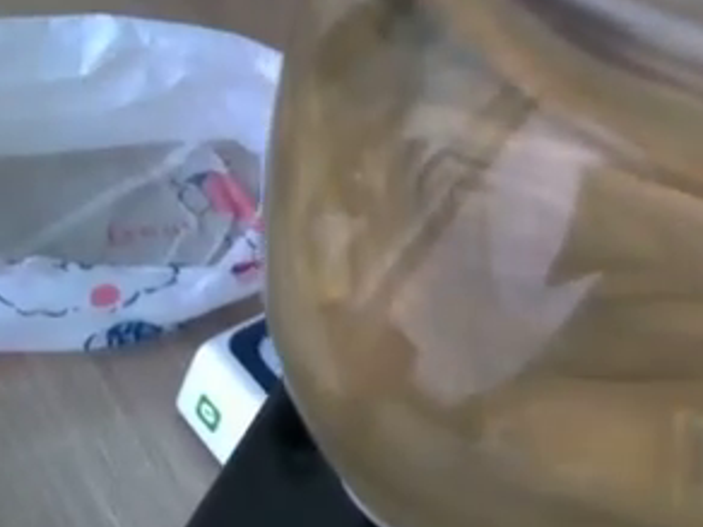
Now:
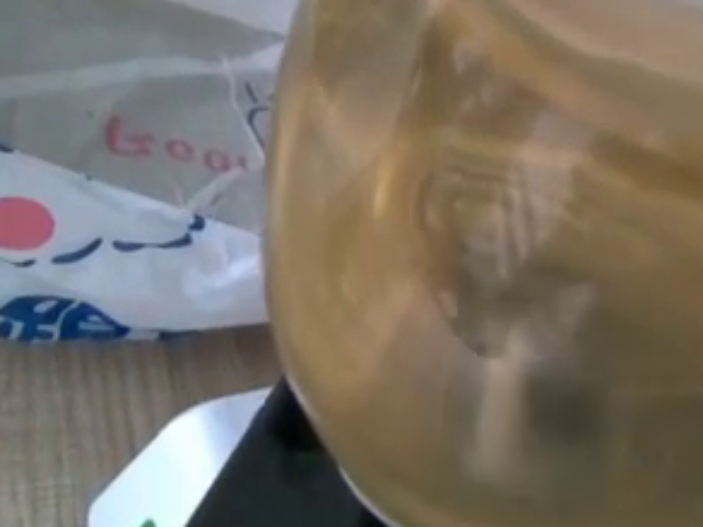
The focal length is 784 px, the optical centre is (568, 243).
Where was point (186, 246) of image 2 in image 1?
[175, 282]
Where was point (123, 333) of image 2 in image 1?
[160, 330]
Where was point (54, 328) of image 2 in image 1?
[130, 336]
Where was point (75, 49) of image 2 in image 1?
[73, 197]
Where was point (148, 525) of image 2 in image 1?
[203, 397]
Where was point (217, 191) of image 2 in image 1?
[178, 247]
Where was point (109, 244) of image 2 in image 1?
[142, 291]
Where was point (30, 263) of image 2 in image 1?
[114, 310]
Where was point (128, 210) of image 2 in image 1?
[141, 275]
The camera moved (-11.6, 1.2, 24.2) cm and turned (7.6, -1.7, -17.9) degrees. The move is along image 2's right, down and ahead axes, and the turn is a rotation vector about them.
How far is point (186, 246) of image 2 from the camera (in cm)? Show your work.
Same point in image 1: (175, 282)
Lens distortion: small
Corrected for the turn = (175, 282) rotated by (-7.6, 1.7, 17.9) degrees = (192, 266)
Shift in y = 266 - 246 = 20 px
Pixels from centre = 266 - 243 = 23 px
Depth = (focal length * move down - pixels from centre * move ahead) / shift = (784 * 1.2 - 23 * 24.2) / 20 = (940.8 - 556.6) / 20 = 384.2 / 20 = 19.2 cm
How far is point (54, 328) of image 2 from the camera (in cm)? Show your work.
Same point in image 1: (130, 336)
Lens distortion: small
Corrected for the turn = (130, 336) rotated by (-7.6, 1.7, 17.9) degrees = (131, 303)
Shift in x = 131 - 54 = 77 px
Pixels from centre = 131 - 568 = -437 px
Depth = (focal length * move right - pixels from centre * move ahead) / shift = (784 * (-11.6) - (-437) * 24.2) / 77 = (-9094.4 - (-10575.4)) / 77 = 1481 / 77 = 19.2 cm
